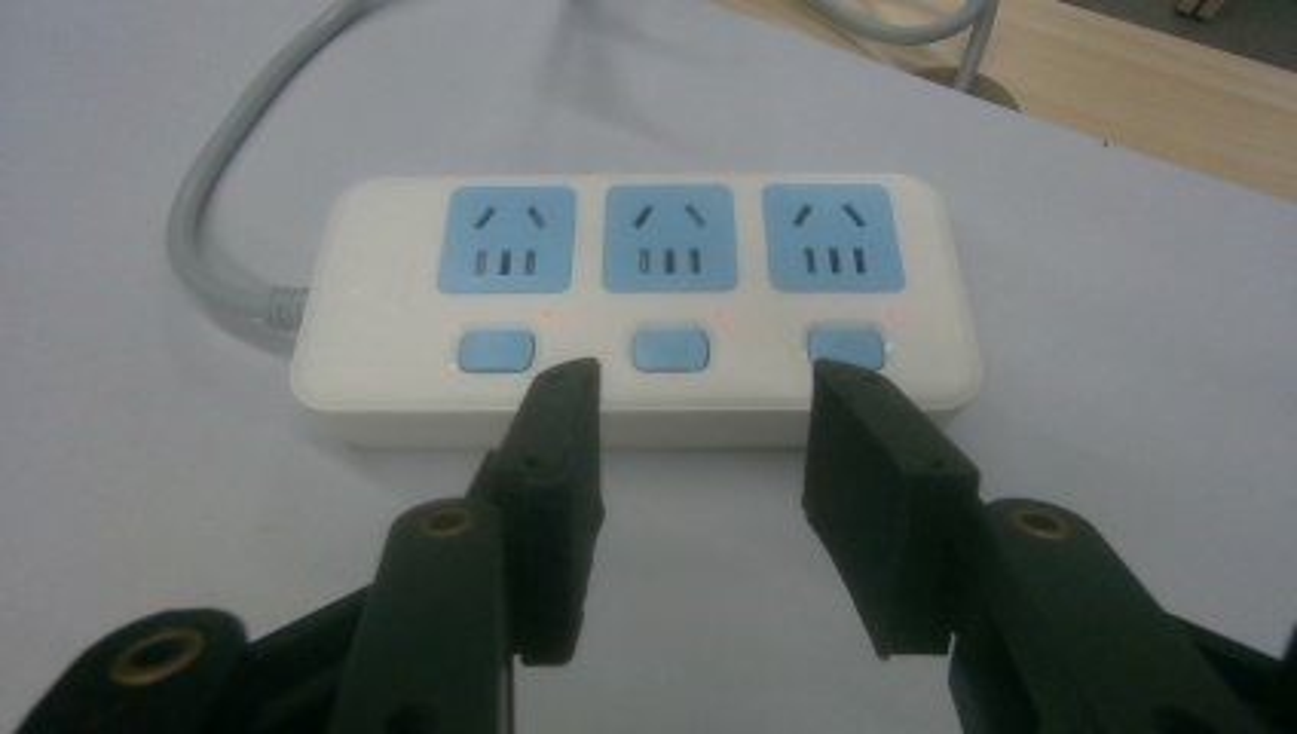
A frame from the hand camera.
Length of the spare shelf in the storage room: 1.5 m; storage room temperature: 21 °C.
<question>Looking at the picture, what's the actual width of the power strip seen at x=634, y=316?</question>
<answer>7.2 cm.</answer>
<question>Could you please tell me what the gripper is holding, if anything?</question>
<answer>The gripper isn't holding anything.</answer>
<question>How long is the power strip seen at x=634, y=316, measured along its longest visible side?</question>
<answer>16.5 cm.</answer>
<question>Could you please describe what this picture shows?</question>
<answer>The picture shows two dark gripper fingers in front of a device with a cable, which lies on a pale surface with some light wood visible at the upper right.</answer>
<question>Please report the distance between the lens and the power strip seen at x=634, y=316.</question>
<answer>16.3 cm.</answer>
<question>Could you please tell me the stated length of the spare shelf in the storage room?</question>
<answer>The spare shelf is stated to be 1.5 m long.</answer>
